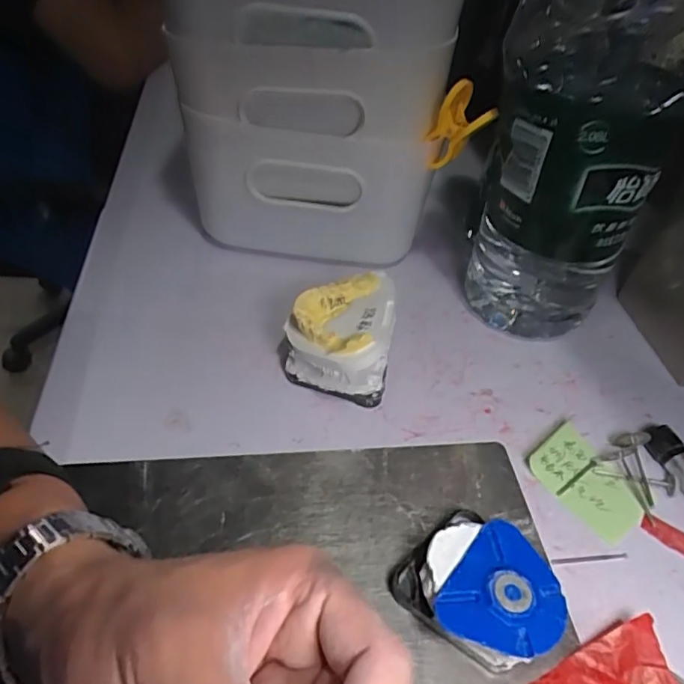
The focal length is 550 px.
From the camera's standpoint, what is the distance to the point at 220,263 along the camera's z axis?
470 millimetres

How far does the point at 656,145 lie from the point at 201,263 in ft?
1.130

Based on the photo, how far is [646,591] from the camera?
0.970 feet

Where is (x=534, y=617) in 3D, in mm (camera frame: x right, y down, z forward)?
(88, 126, 253)

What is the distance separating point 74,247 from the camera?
0.996 m

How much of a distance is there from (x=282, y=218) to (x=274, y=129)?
7.9 cm

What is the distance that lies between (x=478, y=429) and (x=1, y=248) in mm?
1036

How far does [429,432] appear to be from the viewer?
35.8 cm

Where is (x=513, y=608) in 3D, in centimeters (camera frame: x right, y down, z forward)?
(7.9, 12.3, 25.4)

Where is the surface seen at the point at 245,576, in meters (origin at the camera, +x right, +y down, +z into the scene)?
(-0.029, 0.071, 0.166)

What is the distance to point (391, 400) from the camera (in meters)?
0.372

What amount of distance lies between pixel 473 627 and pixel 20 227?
3.433 feet

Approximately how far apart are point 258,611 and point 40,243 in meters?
1.039

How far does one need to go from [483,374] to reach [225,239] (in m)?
0.240

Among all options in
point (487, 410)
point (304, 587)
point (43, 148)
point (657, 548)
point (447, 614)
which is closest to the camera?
point (304, 587)

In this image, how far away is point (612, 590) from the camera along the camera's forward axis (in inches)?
11.59

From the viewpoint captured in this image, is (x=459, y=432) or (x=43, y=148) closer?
(x=459, y=432)

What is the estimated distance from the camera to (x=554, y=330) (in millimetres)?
429

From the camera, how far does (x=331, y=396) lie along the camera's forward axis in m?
0.368

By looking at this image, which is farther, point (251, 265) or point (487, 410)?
point (251, 265)

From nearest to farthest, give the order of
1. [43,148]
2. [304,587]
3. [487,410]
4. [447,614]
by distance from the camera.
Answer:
[304,587] → [447,614] → [487,410] → [43,148]

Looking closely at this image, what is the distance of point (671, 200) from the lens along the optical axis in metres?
0.413

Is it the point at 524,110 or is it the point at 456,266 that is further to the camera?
the point at 456,266
